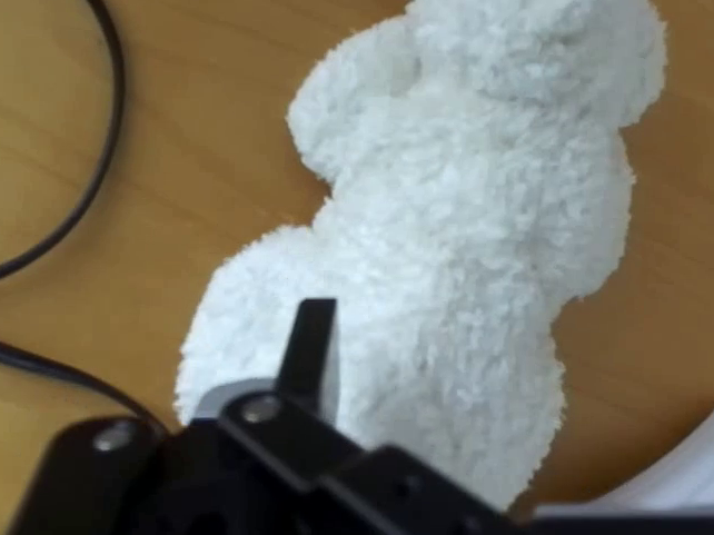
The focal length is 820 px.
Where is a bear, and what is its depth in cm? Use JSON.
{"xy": [485, 168], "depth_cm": 19.7}
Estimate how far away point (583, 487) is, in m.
0.280
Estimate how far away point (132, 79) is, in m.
0.230
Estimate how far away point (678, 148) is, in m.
0.293
